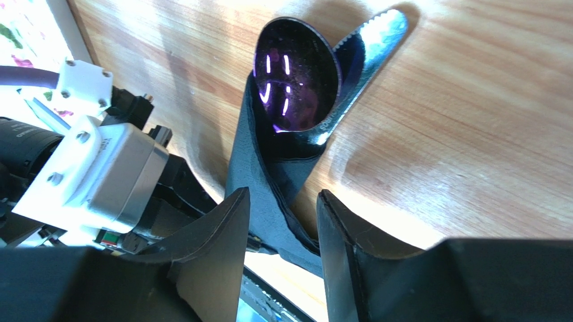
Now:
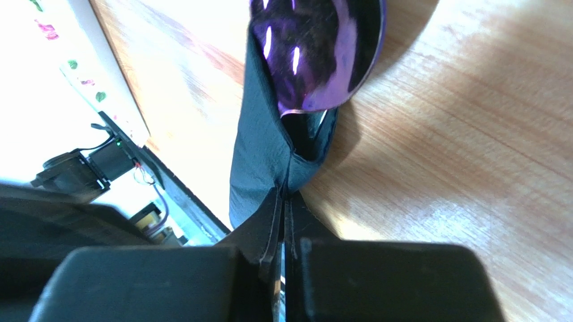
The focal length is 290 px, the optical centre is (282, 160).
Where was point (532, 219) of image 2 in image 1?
[431, 173]
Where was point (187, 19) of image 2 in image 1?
[185, 55]
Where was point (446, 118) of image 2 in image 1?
[374, 114]
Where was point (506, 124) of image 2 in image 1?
[405, 114]
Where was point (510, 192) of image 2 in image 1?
[417, 157]
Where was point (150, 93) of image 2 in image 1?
hidden
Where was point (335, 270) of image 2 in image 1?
on the gripper
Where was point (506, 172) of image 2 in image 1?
[412, 144]
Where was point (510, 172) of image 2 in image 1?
[414, 144]
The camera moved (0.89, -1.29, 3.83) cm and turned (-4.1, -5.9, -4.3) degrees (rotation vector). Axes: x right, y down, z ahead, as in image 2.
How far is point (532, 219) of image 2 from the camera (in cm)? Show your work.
Same point in image 1: (431, 173)
Lens distortion: small
Without the rotation = (431, 173) rotated by (4.1, 5.9, 4.3) degrees = (470, 165)
Shift in x = 470 - 532 = -62 px
Pixels from centre = 470 - 282 = 188 px
Depth = (focal length × move right - pixels from centre × move ahead) / shift = (290 × 0.89 - 188 × 3.83) / (-62) = (258.1 - 720.04) / (-62) = -461.94 / (-62) = 7.5 cm
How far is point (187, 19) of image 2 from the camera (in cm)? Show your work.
Same point in image 1: (185, 55)
Lens distortion: small
Without the rotation = (185, 55) rotated by (4.1, 5.9, 4.3) degrees = (224, 28)
Shift in x = 224 - 187 = 37 px
Pixels from centre = 224 - 282 = -58 px
Depth = (focal length × move right - pixels from centre × move ahead) / shift = (290 × 0.89 - (-58) × 3.83) / 37 = (258.1 - (-222.14)) / 37 = 480.24 / 37 = 13.0 cm
